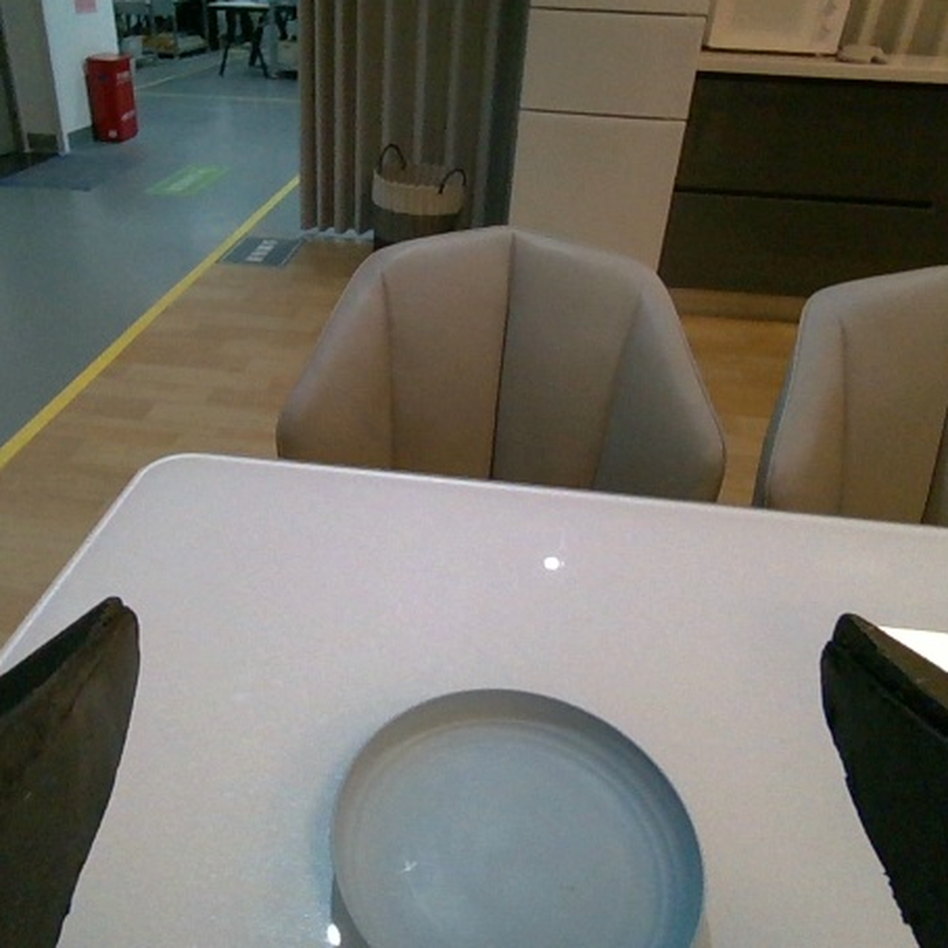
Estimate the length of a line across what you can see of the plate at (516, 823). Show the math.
True size ≈ 19.3 cm
Opposite edges: (335, 818), (690, 818)
Size in pixels = 690 − 335 = 355 px
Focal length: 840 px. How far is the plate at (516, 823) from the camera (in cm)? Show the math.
Depth = focal length × true size / size in pixels = 840 × 19.3 / 355 = 45.7 cm
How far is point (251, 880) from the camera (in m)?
0.446
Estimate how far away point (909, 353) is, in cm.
87.3
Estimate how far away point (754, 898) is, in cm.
43.0
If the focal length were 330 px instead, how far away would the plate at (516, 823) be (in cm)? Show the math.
Depth = focal length × true size / size in pixels = 330 × 19.3 / 355 = 17.9 cm
